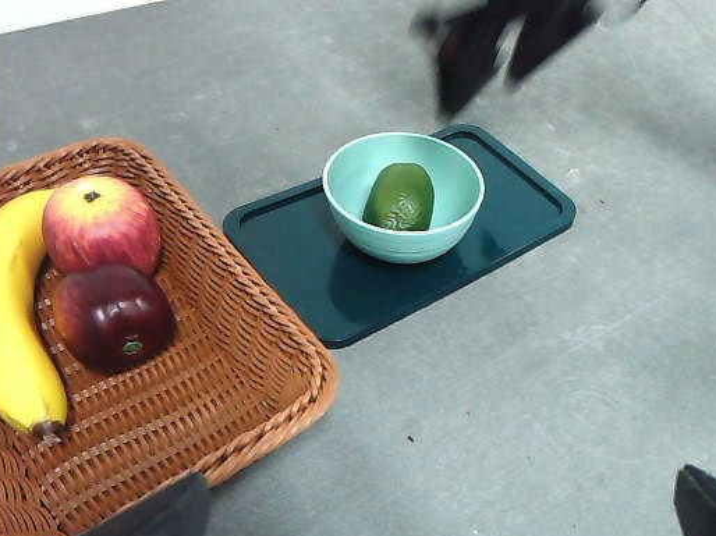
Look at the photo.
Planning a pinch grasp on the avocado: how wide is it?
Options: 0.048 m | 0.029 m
0.048 m
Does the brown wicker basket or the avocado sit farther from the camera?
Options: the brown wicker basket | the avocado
the avocado
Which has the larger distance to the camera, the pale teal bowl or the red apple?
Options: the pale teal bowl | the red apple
the pale teal bowl
